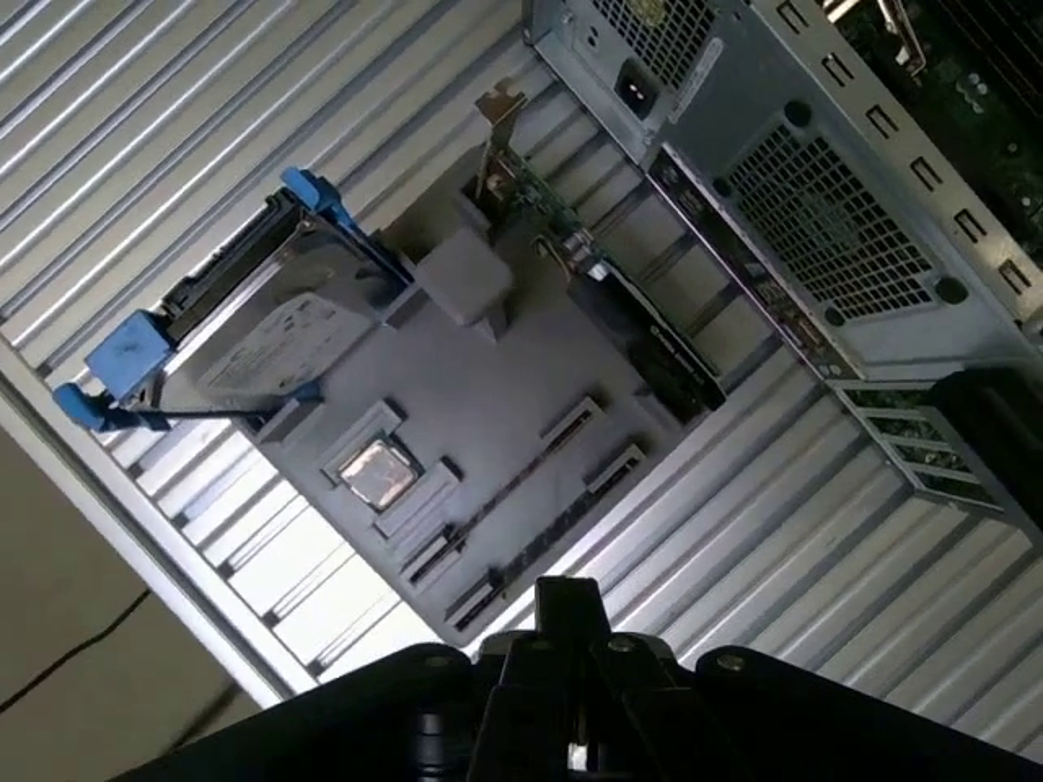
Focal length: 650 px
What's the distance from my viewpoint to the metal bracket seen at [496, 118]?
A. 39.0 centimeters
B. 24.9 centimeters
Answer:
B
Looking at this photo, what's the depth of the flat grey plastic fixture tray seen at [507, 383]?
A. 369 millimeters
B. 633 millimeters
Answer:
A
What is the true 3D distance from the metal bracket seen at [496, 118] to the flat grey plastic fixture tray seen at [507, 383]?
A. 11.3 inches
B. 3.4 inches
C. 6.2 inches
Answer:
C
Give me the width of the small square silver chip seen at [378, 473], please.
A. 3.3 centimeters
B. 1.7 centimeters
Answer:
A
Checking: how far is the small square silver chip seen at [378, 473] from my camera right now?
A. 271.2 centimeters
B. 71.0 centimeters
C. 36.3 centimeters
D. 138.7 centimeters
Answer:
C
